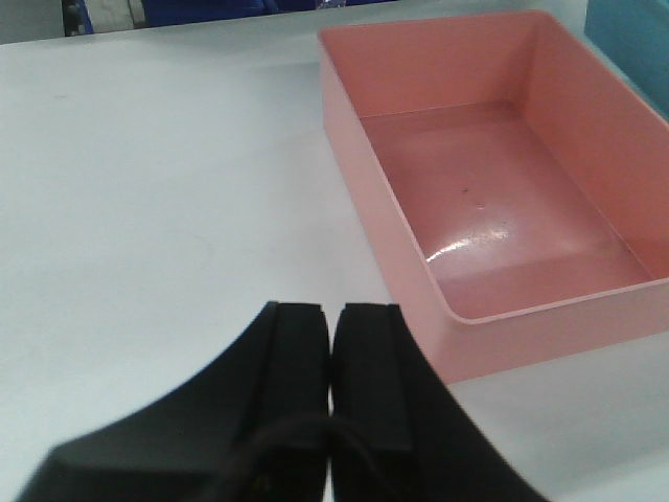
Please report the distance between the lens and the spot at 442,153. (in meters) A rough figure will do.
0.52 meters
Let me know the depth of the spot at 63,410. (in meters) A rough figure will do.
0.34 meters
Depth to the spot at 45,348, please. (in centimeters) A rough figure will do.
37 centimeters
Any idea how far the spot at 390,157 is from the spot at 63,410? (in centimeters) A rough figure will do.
35 centimeters
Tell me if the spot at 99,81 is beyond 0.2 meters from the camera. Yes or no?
yes
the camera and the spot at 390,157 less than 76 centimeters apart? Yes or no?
yes
